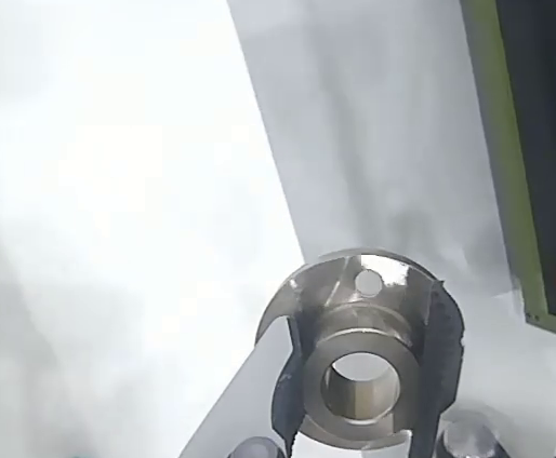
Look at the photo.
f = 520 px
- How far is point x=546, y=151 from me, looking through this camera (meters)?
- ~0.721 m
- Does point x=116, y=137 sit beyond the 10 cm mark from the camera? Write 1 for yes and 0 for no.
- 1
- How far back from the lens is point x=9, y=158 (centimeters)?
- ~26.3 cm
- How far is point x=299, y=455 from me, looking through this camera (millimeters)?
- ~262 mm
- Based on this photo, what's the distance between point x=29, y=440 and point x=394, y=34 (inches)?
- ~31.8 in
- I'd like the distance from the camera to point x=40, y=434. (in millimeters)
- ~265 mm
